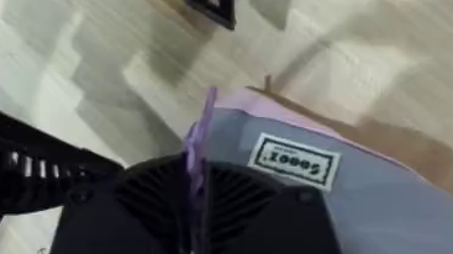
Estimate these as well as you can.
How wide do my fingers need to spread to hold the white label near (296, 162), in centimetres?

Probably around 1.7 centimetres.

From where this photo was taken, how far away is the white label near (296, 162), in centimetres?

About 20.8 centimetres.

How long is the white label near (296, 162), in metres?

My estimate is 0.038 metres.

